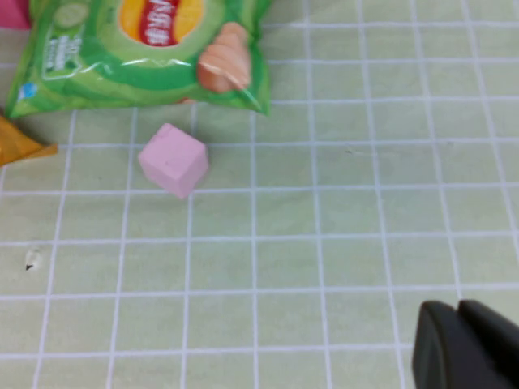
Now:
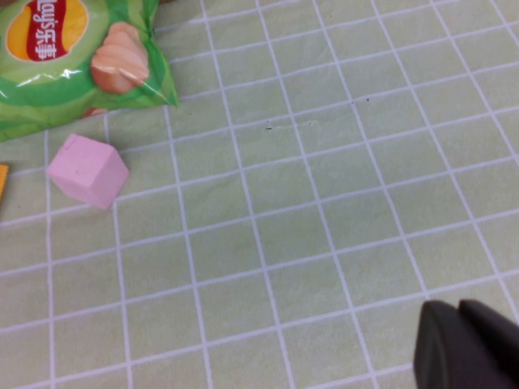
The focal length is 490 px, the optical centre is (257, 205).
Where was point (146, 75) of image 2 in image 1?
[247, 81]
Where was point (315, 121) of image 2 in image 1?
[394, 154]
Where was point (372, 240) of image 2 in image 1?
[429, 284]
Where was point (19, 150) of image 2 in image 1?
[107, 121]
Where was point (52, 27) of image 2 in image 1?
[166, 11]
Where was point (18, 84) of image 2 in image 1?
[123, 63]
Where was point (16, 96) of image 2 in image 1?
[120, 73]
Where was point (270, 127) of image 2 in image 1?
[350, 151]
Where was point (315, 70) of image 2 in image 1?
[403, 101]
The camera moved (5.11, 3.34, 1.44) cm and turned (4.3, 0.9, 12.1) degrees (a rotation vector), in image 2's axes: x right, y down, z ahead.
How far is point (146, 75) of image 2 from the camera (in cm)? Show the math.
In image 1: (247, 81)
Lens distortion: small
With the camera's turn undone = (247, 81) rotated by (-4.3, -0.9, -12.1) degrees = (218, 125)
Shift in x = 218 - 146 = 72 px
Pixels from centre = 218 - 257 = -39 px
Depth = (focal length × move right - pixels from centre × move ahead) / shift = (490 × 5.11 - (-39) × 1.44) / 72 = (2503.9 - (-56.16)) / 72 = 2560.06 / 72 = 35.6 cm
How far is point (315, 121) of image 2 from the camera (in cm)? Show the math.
In image 1: (394, 154)
Lens distortion: small
With the camera's turn undone = (394, 154) rotated by (-4.3, -0.9, -12.1) degrees = (375, 164)
Shift in x = 375 - 315 = 60 px
Pixels from centre = 375 - 257 = 118 px
Depth = (focal length × move right - pixels from centre × move ahead) / shift = (490 × 5.11 - 118 × 1.44) / 60 = (2503.9 - 169.92) / 60 = 2333.98 / 60 = 38.9 cm
